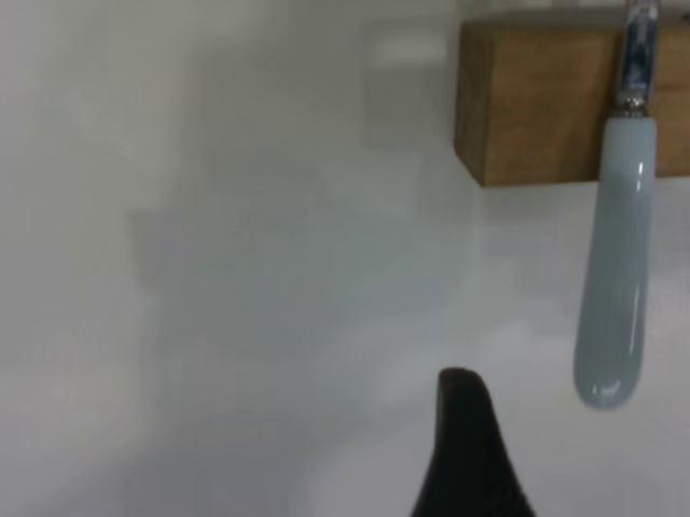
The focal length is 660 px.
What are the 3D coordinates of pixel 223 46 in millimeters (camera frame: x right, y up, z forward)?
(-32, 55, 165)

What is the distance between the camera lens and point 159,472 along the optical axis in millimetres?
216

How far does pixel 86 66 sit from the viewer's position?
166mm

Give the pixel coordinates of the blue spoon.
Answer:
(617, 270)

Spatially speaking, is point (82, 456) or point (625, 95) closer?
point (625, 95)

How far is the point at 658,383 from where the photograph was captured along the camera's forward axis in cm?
21.1

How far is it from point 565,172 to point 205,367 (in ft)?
0.389

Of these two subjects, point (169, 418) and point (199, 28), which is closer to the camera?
point (199, 28)

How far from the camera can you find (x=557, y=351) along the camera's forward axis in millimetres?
204

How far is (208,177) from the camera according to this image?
7.00 inches

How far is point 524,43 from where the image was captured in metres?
0.136

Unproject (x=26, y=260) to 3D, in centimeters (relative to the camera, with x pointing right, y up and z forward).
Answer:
(-9.0, 0.2, 18.5)

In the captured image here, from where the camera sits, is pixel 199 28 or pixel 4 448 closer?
pixel 199 28

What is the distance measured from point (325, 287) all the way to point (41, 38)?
96mm

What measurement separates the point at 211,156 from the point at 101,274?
0.047 metres

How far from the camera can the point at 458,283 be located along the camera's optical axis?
0.194 m

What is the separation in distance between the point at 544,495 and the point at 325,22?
0.554ft

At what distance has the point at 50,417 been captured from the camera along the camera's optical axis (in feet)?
0.674
